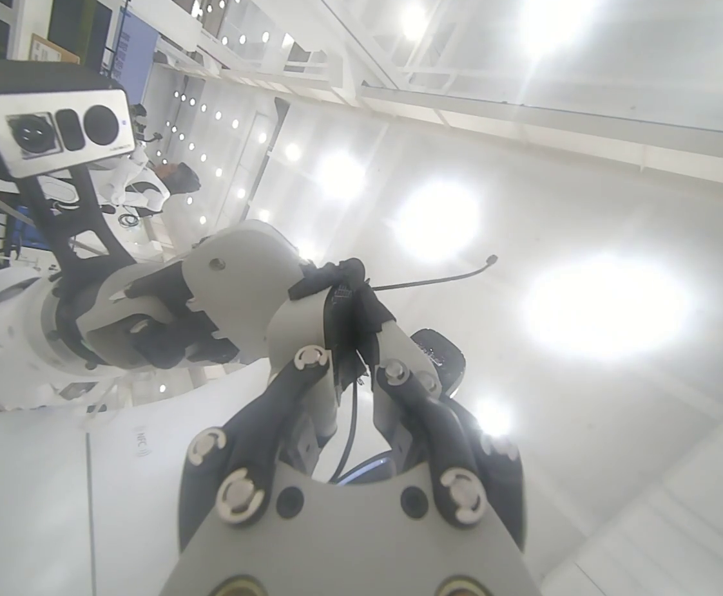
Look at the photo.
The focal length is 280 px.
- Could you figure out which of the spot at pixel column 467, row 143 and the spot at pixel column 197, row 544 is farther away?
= spot at pixel column 467, row 143
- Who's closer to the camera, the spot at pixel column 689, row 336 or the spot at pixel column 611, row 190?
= spot at pixel column 689, row 336
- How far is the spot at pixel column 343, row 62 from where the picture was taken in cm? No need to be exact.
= 281
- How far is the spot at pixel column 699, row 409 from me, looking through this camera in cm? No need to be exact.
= 174
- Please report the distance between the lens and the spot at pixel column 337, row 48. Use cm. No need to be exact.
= 268
